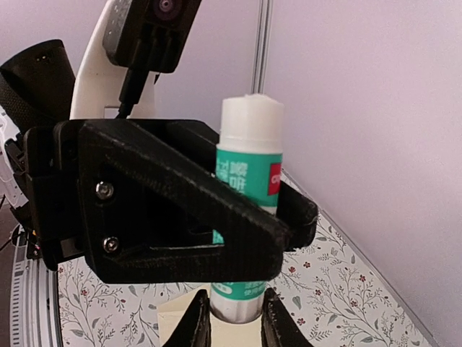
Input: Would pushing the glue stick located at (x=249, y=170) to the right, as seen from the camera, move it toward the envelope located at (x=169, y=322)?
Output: no
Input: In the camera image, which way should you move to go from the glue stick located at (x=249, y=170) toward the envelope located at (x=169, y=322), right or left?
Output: left
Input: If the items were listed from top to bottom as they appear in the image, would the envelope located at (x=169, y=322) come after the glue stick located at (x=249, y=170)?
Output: yes
